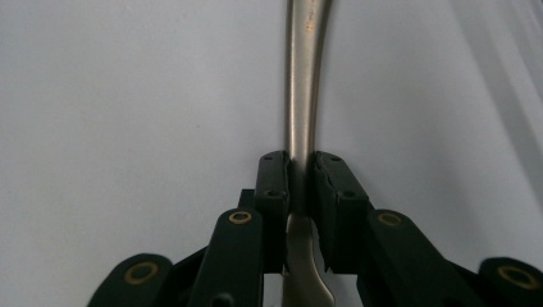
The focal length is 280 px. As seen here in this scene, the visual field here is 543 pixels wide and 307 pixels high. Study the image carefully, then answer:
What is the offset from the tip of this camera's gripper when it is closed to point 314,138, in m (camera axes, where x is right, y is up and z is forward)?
(0.005, 0.011, -0.021)

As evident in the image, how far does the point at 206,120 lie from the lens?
0.107m

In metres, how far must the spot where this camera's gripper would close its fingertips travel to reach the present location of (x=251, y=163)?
0.017

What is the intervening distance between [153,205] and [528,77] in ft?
0.504

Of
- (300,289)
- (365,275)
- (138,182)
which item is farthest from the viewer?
(138,182)

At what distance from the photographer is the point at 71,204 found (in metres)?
0.109

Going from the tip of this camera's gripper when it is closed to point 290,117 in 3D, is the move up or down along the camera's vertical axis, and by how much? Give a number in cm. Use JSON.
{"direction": "up", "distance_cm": 1.8}

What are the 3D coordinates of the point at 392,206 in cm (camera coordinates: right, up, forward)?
(4.8, -2.1, 10.9)

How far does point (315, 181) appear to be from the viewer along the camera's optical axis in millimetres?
87

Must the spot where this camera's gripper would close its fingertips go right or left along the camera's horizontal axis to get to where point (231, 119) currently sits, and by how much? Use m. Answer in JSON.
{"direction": "left", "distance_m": 0.024}

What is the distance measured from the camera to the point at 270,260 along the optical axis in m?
0.072

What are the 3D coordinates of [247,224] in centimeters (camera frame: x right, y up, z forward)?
(-0.5, -1.6, 6.4)

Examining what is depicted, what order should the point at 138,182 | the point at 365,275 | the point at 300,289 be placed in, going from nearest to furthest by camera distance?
the point at 365,275, the point at 300,289, the point at 138,182

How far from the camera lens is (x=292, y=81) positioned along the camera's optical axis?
90 millimetres

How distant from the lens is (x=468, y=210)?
4.27 inches

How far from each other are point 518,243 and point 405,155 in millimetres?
57

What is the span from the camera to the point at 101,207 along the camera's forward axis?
109 mm

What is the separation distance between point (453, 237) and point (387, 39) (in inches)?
3.22

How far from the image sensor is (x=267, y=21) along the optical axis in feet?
0.346

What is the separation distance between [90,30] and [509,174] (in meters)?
0.172

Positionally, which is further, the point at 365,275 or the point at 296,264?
the point at 296,264

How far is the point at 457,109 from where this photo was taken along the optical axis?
4.22 inches

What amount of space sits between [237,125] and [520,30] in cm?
11.4

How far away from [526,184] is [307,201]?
0.090 meters

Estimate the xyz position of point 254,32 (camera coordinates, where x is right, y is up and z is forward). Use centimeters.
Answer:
(-0.6, 4.6, 10.6)

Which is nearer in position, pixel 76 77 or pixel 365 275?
pixel 365 275

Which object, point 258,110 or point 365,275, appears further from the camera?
point 258,110
